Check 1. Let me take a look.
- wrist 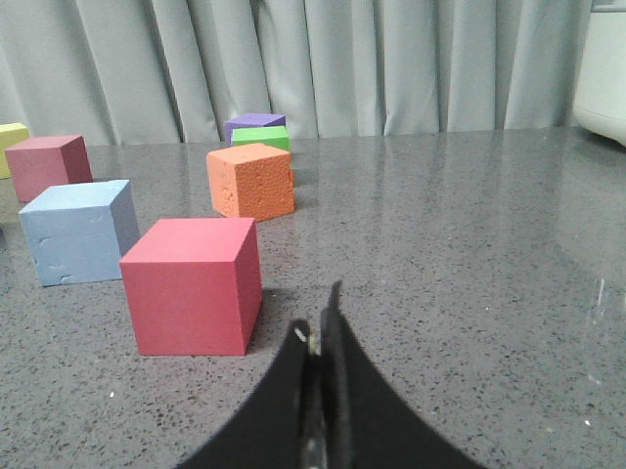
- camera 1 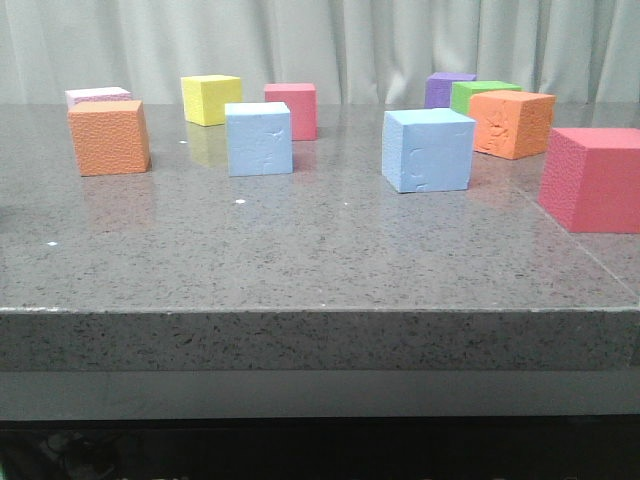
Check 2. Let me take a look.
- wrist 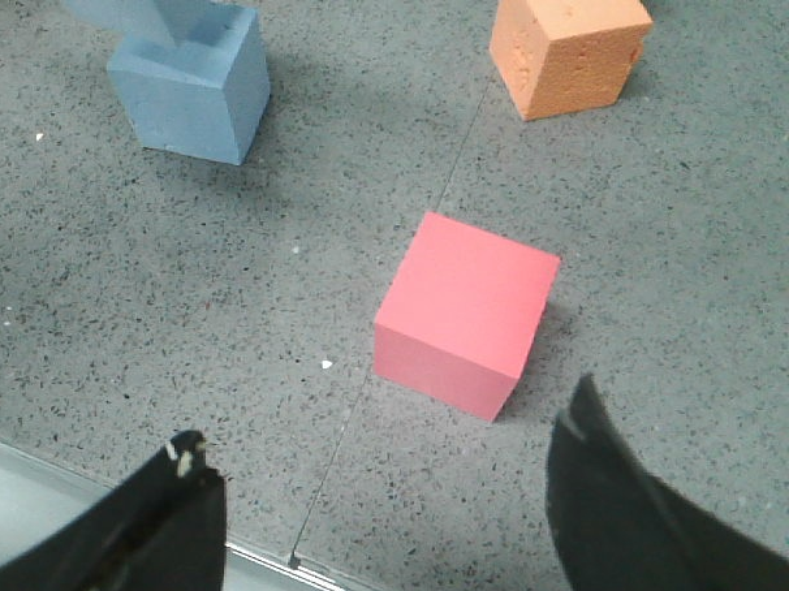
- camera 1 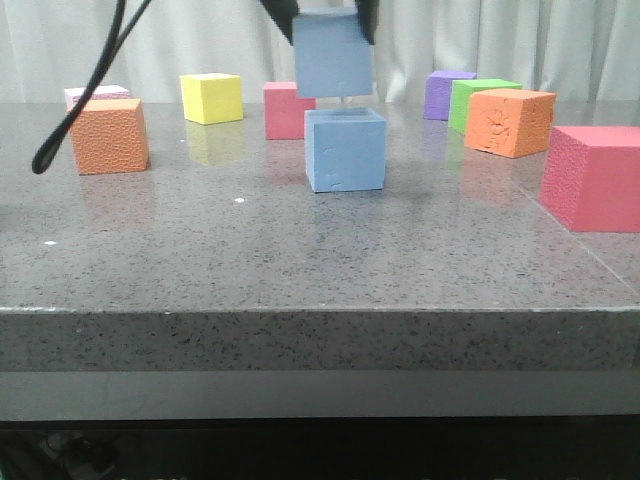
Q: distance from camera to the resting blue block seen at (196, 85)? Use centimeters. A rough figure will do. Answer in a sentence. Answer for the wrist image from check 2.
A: The distance from the camera to the resting blue block seen at (196, 85) is 32 centimetres.
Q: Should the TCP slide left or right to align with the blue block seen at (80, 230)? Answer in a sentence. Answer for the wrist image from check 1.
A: Relative to the gripper, the blue block seen at (80, 230) is on the left.
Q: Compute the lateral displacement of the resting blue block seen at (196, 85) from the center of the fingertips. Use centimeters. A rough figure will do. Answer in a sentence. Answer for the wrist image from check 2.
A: Relative to the jaws, the side-to-side position of the resting blue block seen at (196, 85) is 9 centimetres to the left.
